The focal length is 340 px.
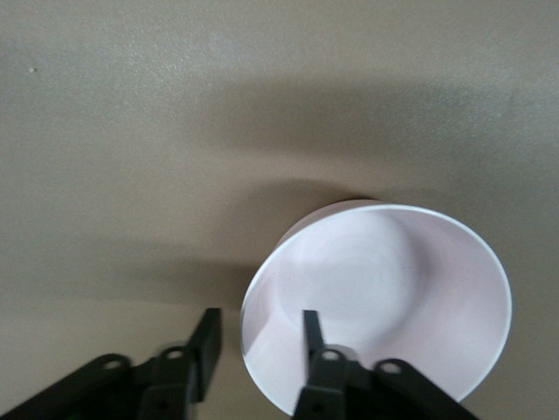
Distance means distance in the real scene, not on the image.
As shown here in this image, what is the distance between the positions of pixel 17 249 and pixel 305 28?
180 mm

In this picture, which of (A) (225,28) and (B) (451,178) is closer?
(A) (225,28)

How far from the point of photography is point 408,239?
17.5 centimetres

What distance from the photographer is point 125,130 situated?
0.514 ft

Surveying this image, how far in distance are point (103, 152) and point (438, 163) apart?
161 mm

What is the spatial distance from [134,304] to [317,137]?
13.3 cm

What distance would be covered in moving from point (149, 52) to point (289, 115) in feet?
0.219

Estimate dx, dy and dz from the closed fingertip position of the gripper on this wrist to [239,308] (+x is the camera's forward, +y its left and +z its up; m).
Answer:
(0.025, 0.013, 0.009)

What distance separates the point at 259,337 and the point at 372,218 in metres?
0.080

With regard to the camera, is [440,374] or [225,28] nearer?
[225,28]

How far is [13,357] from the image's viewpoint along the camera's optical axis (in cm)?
19.5

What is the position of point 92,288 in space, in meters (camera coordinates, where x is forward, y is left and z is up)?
(0.182, 0.103, -0.040)

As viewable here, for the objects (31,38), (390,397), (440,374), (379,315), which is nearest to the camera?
(390,397)

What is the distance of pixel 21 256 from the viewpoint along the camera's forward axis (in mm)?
175

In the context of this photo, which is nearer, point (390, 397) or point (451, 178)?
point (390, 397)

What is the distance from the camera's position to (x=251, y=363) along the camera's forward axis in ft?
0.484

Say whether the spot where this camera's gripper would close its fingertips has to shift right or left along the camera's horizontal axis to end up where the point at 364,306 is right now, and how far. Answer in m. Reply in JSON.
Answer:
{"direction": "right", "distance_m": 0.056}

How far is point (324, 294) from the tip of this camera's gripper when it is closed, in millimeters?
43

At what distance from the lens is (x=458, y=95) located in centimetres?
15.5

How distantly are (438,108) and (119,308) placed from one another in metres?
0.194

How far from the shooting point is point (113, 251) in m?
0.176

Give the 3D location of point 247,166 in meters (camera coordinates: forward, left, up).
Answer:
(0.163, 0.017, 0.023)

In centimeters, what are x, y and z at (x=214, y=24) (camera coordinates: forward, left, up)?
(14.4, 2.9, 8.1)

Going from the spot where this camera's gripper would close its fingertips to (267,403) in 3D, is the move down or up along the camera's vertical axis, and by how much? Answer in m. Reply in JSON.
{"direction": "down", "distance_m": 0.057}

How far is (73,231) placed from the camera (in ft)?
0.563

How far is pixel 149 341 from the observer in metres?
0.194

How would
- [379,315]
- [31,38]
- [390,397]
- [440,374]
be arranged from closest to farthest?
[390,397] → [31,38] → [440,374] → [379,315]
